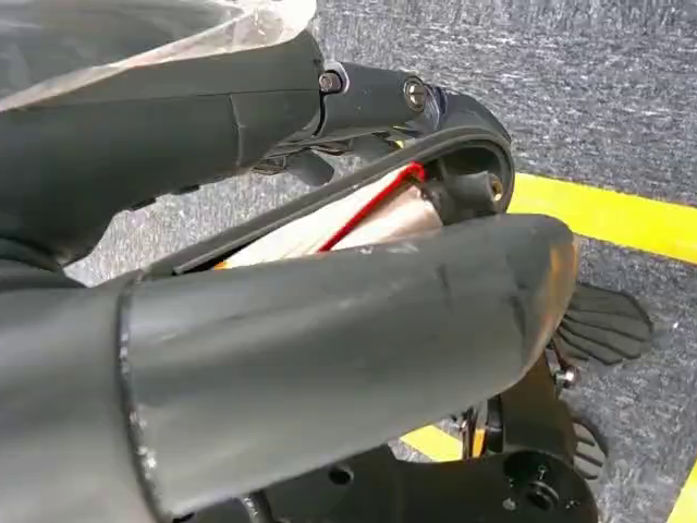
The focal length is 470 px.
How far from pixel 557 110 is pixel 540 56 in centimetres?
7.8

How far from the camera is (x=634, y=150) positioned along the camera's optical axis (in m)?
0.566

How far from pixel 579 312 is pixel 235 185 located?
0.754 meters

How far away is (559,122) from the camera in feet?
2.026

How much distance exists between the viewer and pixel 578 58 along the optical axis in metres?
0.592

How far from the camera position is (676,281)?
56.0 cm

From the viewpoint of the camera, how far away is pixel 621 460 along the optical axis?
642 millimetres

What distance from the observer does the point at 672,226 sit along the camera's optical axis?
55.3 cm

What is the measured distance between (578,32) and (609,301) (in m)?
0.352

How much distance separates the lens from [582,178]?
60.9 cm

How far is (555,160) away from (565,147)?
0.068ft

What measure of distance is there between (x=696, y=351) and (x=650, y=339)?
0.169 feet

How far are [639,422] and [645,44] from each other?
48.8cm

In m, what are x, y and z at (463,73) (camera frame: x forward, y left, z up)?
(0.693, -0.171, 0.279)

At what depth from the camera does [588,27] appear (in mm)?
579

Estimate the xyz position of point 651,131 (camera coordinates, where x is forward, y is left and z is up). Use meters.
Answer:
(0.550, -0.369, 0.159)

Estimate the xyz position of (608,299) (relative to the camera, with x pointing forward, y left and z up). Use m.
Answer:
(0.608, -0.347, -0.050)

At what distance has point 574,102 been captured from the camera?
1.977 feet
